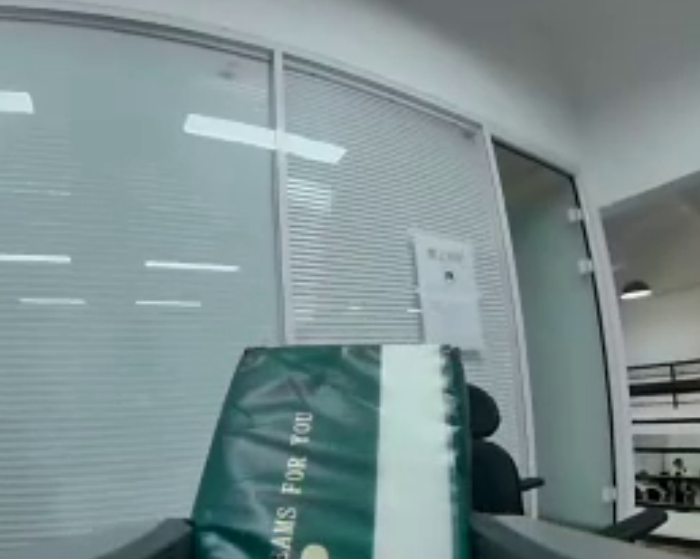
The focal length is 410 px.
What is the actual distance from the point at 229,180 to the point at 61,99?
57.8 centimetres

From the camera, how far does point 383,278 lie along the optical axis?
1.433m

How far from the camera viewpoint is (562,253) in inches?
95.04

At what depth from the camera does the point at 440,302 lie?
5.038 ft

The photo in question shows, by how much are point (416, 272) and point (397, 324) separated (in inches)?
8.83

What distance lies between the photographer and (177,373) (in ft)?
3.299

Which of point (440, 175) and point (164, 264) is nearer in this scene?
point (164, 264)

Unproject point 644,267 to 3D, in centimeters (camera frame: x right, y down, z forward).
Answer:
(323.1, -19.9, 402.2)

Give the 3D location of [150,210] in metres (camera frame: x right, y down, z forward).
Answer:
(-0.561, -0.206, 1.086)

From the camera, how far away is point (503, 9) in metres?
2.516

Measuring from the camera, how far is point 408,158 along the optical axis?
1.666 m

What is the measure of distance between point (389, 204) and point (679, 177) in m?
1.875

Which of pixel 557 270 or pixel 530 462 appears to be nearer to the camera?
pixel 530 462

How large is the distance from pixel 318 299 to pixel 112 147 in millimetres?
773

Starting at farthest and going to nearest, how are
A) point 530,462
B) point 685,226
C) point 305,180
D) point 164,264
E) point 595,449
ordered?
point 685,226
point 595,449
point 530,462
point 305,180
point 164,264

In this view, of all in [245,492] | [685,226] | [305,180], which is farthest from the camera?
[685,226]

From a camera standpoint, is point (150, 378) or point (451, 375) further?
point (150, 378)

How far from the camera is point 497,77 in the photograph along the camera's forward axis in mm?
2248

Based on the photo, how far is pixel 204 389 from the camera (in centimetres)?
103.0

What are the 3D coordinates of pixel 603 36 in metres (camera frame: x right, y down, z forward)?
(1.787, -1.746, 2.488)

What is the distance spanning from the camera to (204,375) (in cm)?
104.0

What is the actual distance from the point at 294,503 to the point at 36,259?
1.142 metres

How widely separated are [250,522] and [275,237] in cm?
121.5
